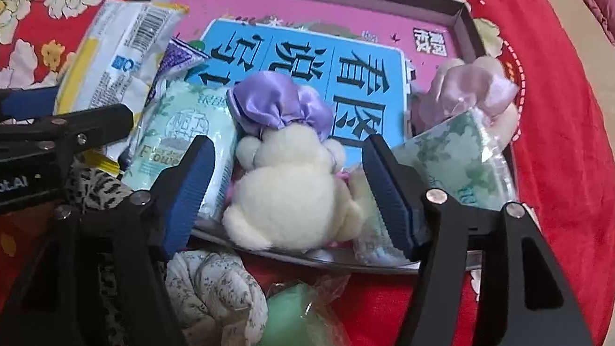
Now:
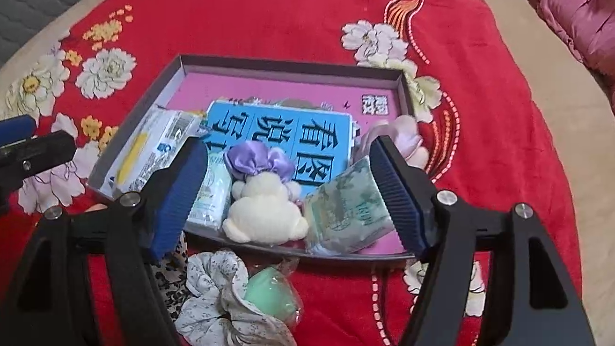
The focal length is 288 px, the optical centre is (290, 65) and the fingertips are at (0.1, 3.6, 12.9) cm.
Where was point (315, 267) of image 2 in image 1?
[373, 279]
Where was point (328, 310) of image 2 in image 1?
[380, 336]
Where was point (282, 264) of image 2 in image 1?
[322, 282]
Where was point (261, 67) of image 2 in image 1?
out of view
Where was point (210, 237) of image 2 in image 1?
[204, 236]
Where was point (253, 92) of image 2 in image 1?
[270, 10]
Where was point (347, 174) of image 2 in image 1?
[438, 137]
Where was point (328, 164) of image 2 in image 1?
[378, 115]
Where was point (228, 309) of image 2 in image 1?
out of view
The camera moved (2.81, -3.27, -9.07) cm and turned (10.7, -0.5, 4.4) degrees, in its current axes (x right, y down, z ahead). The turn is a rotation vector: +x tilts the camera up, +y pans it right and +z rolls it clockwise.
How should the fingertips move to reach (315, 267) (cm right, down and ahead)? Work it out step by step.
Match in image 1: (373, 279)
Lens distortion: large, but it has little effect on this depth
Corrected for the turn = (373, 279) rotated by (-10.7, 0.5, -4.4) degrees = (413, 369)
Disparity in y = 369 − 267 = 102 px
Pixels from centre = 369 − 65 = 304 px
Depth = (focal length × move down − pixels from centre × move ahead) / disparity = (288 × (-3.27) − 304 × (-9.07)) / 102 = (-941.76 − (-2757.28)) / 102 = 1815.52 / 102 = 17.8 cm
Right of the camera ≈ 1.8 cm
Down from the camera ≈ 15.2 cm
From the fingertips = (right, down, depth) − fingertips = (1.8, 15.2, 17.8) − (0.1, 3.6, 12.9) = (1.7, 11.6, 4.9) cm
Is that point where the fingertips would close? no
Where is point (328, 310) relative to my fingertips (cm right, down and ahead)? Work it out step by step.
Match in image 1: (380, 336)
Lens distortion: too large to triangulate
Depth by eye ≈ 15.8 cm
Right of the camera ≈ 2.9 cm
Down from the camera ≈ 18.6 cm
From the fingertips = (right, down, depth) − fingertips = (2.9, 18.6, 15.8) − (0.1, 3.6, 12.9) = (2.8, 15.0, 2.9) cm
Is that point where the fingertips would close? no
